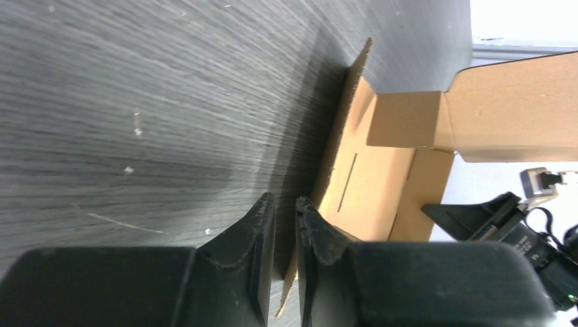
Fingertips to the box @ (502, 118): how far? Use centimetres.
26.3 centimetres

